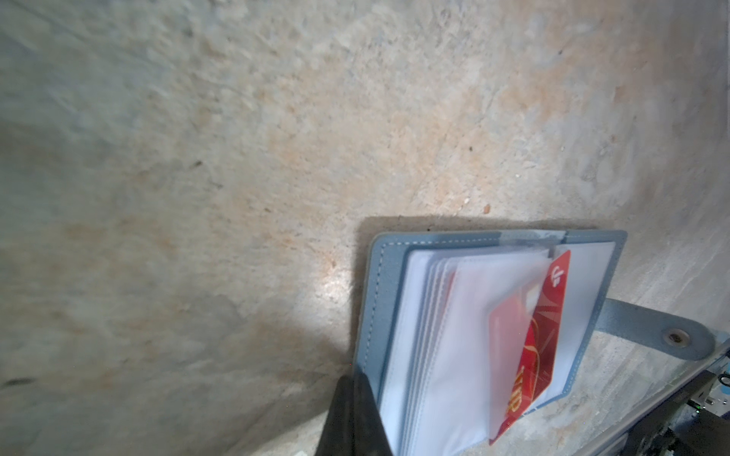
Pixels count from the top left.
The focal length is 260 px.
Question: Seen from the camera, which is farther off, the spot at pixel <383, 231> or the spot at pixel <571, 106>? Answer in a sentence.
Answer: Seen from the camera, of the spot at pixel <383, 231> and the spot at pixel <571, 106> the further one is the spot at pixel <571, 106>.

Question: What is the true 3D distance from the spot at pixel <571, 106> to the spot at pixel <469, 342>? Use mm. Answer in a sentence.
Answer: Measured point to point, the spot at pixel <571, 106> and the spot at pixel <469, 342> are 102 mm apart.

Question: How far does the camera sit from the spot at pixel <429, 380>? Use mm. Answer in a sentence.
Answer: The distance between the camera and the spot at pixel <429, 380> comes out to 98 mm.

